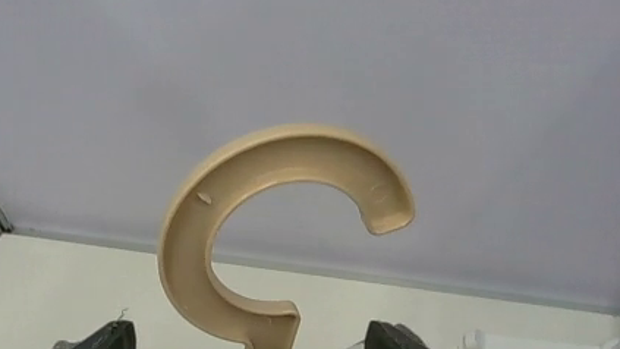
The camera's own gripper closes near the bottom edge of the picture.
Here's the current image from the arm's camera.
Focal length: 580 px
Work out how far left or right the hook at pixel (330, 156) is from the claw. Right: 0.9 inches
Would the gripper still be short of the hook at pixel (330, 156) after advancing 1.2 inches in the direction it points? True or false? True
